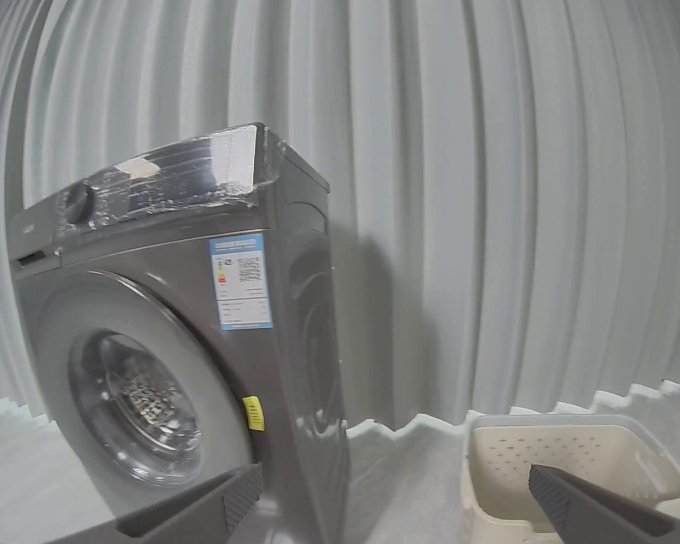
Of pixel x=196, y=122 and pixel x=271, y=363, the lower depth value goes to pixel x=271, y=363.
Of the pair pixel x=251, y=223 and pixel x=653, y=270, the one farther out is pixel x=653, y=270.
The camera sees pixel x=413, y=392 at a depth of 0.947 m.
The camera sees pixel x=636, y=373 at a depth of 0.806 m.
Straight-line distance, pixel x=636, y=373 to pixel x=196, y=122: 1.982 m.
From pixel x=170, y=340 to pixel x=271, y=363 it is 0.151 m.
